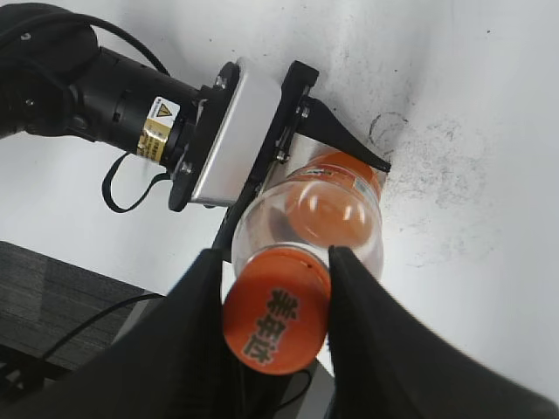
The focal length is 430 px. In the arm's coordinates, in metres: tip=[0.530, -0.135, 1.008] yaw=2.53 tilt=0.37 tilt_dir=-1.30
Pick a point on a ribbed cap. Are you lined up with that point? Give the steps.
Ribbed cap: at (277, 325)
Where the gripper would land: (277, 282)
Offset right in the picture ≈ 0.005 m
Offset up in the picture ≈ -0.004 m
Picture right, in the arm's axes = (cos(yaw), sin(yaw)) = (cos(2.53), sin(2.53)) = (-0.819, 0.574)
Picture up, in the arm's axes = (-sin(yaw), cos(yaw)) = (-0.574, -0.819)
Move = offset right · picture right + offset up · picture up = 0.005 · (-0.819, 0.574) + (-0.004) · (-0.574, -0.819) = (-0.002, 0.006) m
Goal = tip + move = (0.530, -0.135) + (-0.002, 0.006) = (0.528, -0.129) m
Distance to move = √((-0.002)² + 0.006²) = 0.006 m
Lined up (within 0.02 m)? 0.006 < 0.02, so yes
